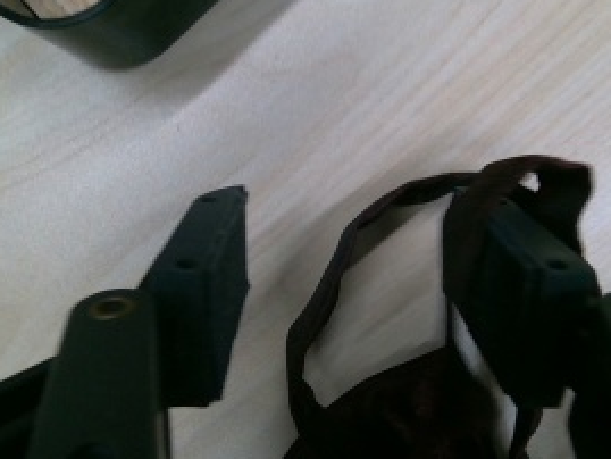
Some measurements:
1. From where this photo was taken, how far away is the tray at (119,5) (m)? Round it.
Roughly 0.09 m
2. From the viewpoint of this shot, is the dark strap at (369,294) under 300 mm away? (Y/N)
Y
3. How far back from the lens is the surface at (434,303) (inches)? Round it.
Roughly 5 in
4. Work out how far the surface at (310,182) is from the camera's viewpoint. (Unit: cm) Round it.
Roughly 12 cm
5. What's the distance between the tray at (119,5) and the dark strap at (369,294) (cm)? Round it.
Roughly 8 cm
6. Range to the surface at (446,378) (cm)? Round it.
Roughly 12 cm
